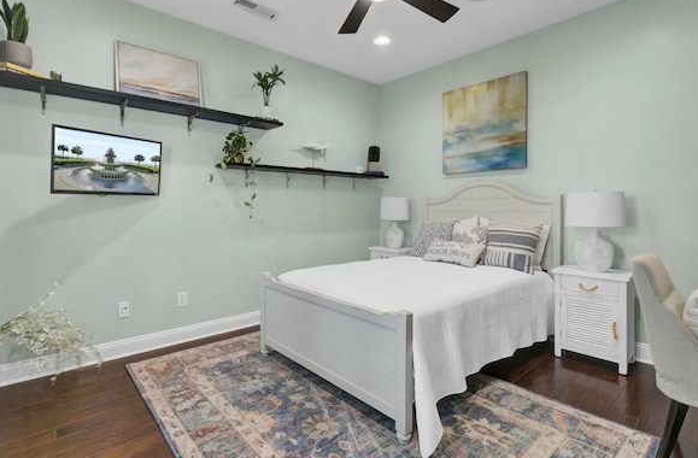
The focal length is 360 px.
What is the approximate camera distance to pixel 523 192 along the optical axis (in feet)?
11.3

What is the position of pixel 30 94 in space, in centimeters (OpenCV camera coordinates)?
(-222, -94, 254)

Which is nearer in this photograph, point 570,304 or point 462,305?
point 462,305

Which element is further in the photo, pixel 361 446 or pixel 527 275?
pixel 527 275

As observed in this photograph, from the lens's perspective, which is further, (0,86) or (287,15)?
(287,15)

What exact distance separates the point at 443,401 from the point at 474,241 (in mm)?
1546

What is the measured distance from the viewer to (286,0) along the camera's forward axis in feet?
9.39

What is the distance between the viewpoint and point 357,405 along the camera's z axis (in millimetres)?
2170

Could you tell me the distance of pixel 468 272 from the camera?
2803mm

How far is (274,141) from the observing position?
12.6 ft

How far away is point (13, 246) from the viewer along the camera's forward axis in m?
2.51

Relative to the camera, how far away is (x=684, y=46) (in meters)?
2.54

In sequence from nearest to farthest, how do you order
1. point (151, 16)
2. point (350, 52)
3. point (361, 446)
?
1. point (361, 446)
2. point (151, 16)
3. point (350, 52)

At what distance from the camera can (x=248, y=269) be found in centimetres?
369

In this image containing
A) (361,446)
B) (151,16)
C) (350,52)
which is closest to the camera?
(361,446)

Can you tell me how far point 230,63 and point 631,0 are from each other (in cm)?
345

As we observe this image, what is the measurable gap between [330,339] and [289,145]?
2390mm

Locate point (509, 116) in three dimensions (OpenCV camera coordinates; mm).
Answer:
(1582, -1112, 3491)

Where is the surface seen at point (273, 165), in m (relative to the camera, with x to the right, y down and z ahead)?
(-0.78, -0.66, 3.73)

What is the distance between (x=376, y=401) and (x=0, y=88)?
3.15 metres

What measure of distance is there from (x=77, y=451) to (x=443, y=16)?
3188mm

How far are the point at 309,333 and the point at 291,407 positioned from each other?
1.54 ft

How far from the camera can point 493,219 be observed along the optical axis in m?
3.62
